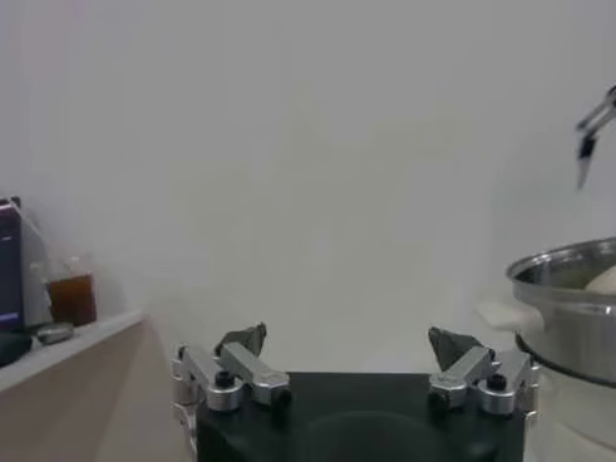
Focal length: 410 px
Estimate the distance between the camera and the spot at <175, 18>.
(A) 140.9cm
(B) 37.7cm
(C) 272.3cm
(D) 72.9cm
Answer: D
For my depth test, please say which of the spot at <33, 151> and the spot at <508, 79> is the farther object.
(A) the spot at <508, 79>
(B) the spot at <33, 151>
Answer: B
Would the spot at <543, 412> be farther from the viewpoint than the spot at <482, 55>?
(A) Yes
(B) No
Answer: B
